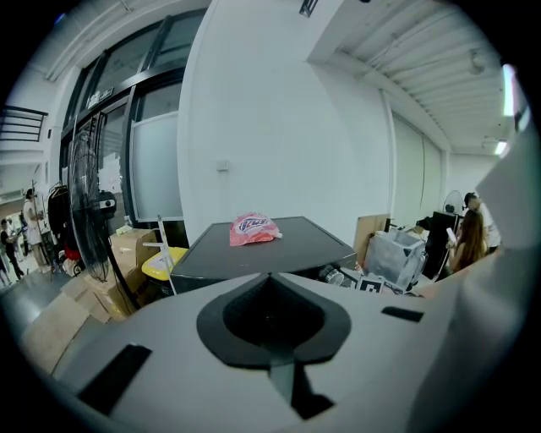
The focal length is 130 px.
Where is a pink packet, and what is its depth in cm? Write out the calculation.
Location: (250, 227)
Opposite edges: (229, 231), (275, 224)
Size in pixels = sqrt((275 - 229)**2 + (231 - 224)**2) = 47 px
Real size ~ 21.4 cm
Distance = focal length * real size / size in pixels = 130 * 21.4 / 47 = 59.2 cm
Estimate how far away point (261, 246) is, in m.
0.467
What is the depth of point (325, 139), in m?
1.008
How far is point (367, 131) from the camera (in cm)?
104.2
